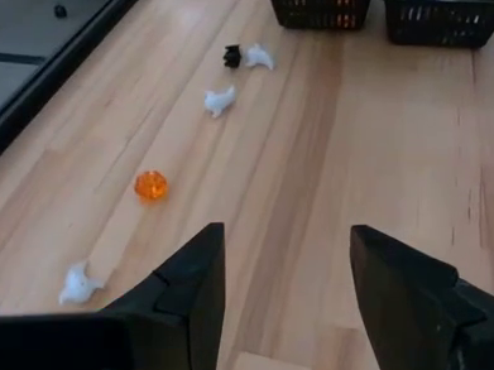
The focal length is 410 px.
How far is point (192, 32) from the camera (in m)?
0.449
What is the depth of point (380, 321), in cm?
8.8
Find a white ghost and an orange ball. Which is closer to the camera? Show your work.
White ghost: pixel (81, 286), depth ≈ 25.5 cm
Orange ball: pixel (152, 182), depth ≈ 30.1 cm
Compare the depths: 25.5 < 30.1
Closer to the camera: white ghost
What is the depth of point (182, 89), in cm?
38.4
